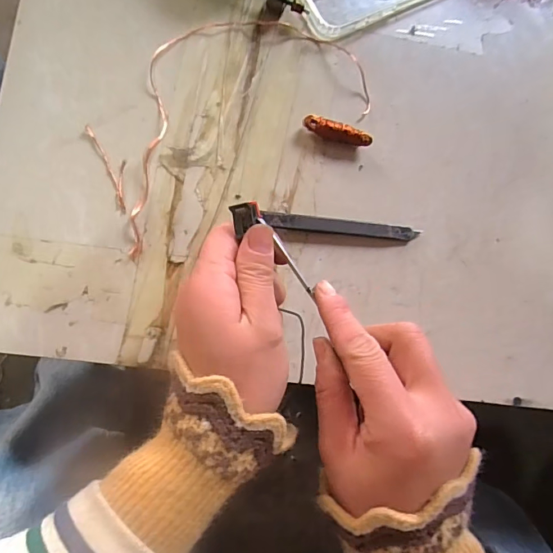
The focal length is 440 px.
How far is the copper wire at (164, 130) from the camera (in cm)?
32.6
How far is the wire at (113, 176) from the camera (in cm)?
31.3
